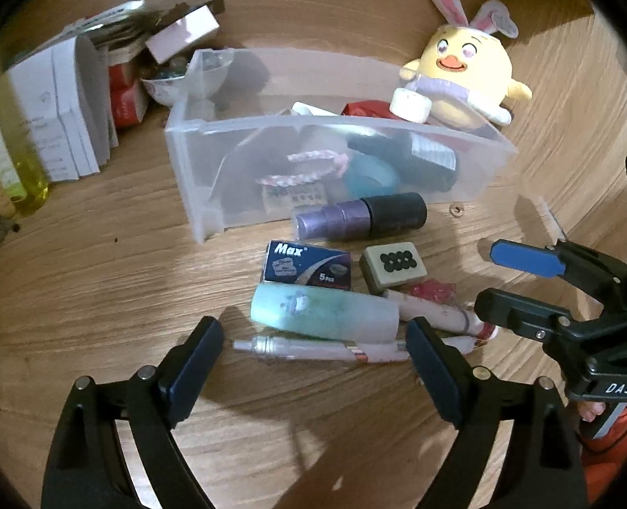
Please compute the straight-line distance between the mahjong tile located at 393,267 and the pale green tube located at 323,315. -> around 5.1 centimeters
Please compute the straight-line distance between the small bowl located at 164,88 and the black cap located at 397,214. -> around 24.2 centimeters
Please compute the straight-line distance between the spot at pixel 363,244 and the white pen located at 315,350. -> around 8.0 centimeters
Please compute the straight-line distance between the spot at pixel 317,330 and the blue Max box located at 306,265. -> around 4.0 centimeters
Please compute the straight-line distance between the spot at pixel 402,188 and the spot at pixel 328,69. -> around 15.5 centimeters
